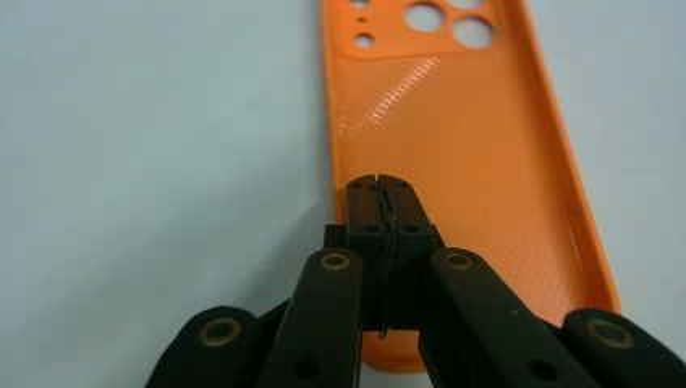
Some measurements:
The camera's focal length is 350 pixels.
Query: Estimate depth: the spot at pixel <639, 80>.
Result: Roughly 13.0 centimeters from the viewpoint.
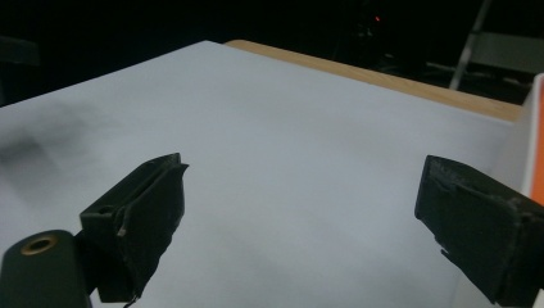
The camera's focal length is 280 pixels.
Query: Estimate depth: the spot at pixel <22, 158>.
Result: Roughly 31.8 centimeters from the viewpoint.
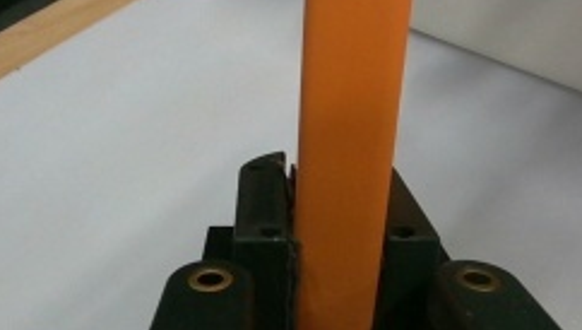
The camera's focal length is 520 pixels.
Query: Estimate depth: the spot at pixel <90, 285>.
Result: Roughly 23.6 centimeters from the viewpoint.
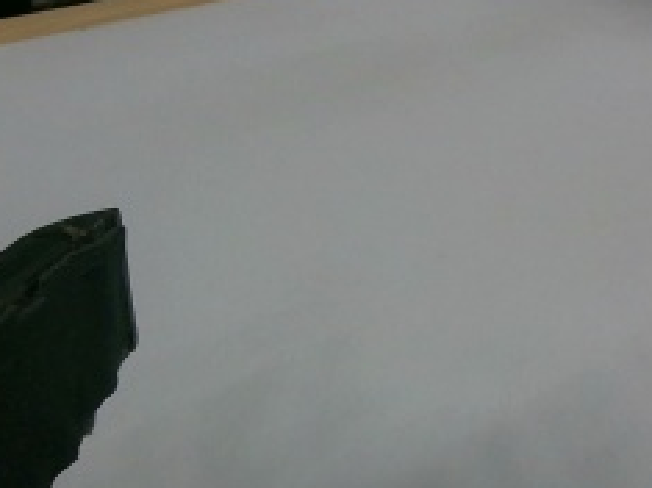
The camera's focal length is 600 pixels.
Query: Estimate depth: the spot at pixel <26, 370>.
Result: Roughly 7.0 centimeters from the viewpoint.
